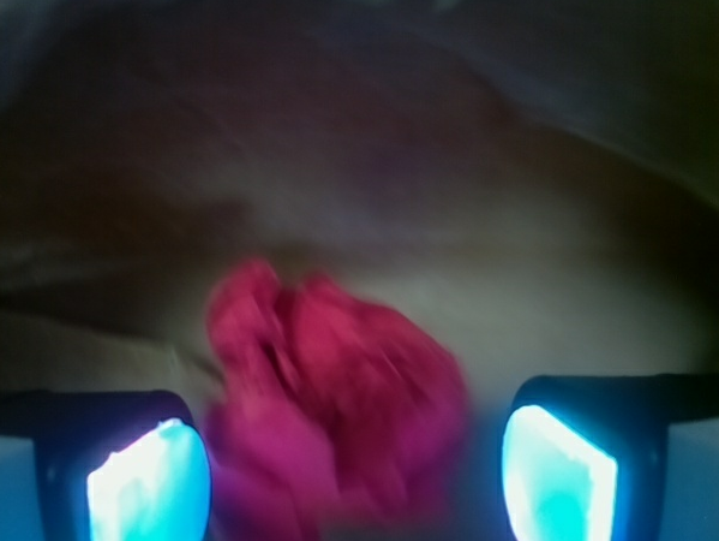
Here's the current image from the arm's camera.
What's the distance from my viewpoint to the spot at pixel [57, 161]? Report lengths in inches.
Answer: 4.2 inches
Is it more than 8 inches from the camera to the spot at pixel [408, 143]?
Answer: no
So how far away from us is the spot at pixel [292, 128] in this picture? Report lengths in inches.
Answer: 4.3 inches
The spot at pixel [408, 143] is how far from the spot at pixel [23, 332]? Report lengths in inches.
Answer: 4.7 inches
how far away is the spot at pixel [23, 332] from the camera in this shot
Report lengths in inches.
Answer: 3.9 inches
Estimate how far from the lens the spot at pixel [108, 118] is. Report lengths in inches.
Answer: 4.3 inches
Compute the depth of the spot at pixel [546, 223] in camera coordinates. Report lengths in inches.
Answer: 4.1 inches
